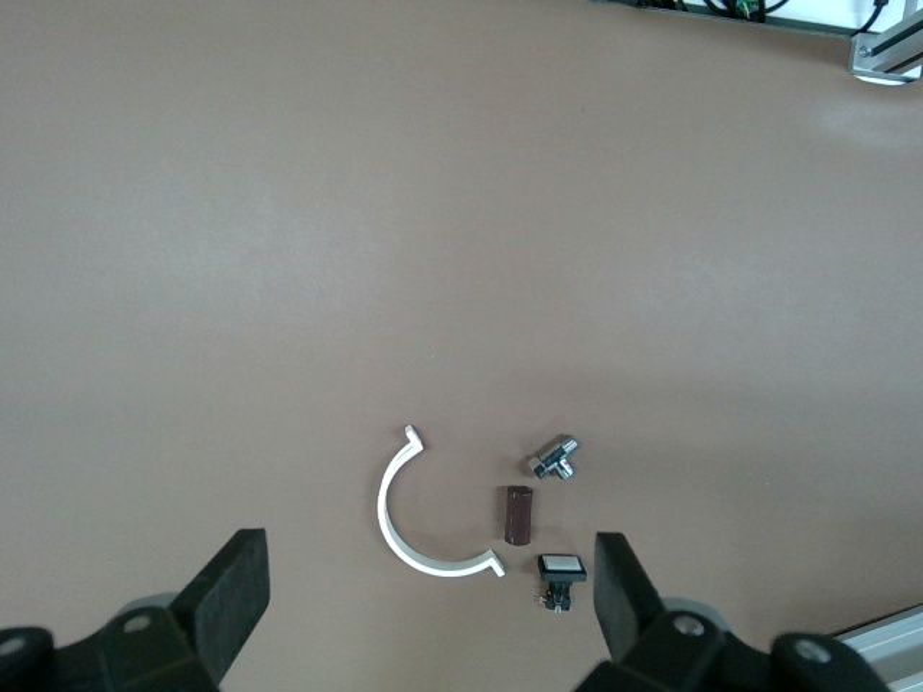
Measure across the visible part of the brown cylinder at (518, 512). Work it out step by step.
Physical size ≈ 6.6 cm
Endpoints: (517, 545), (520, 486)
Apparent size = √((520 − 517)² + (545 − 486)²) = 59 px
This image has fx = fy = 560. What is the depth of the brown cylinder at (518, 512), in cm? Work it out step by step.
Distance from the camera = focal length × physical size ÷ apparent size = 560 × 6.6 ÷ 59 = 62.6 cm
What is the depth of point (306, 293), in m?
0.616
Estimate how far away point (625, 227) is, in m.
0.632
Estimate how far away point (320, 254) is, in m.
0.614
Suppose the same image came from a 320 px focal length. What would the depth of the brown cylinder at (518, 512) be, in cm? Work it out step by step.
Distance from the camera = focal length × physical size ÷ apparent size = 320 × 6.6 ÷ 59 = 35.8 cm
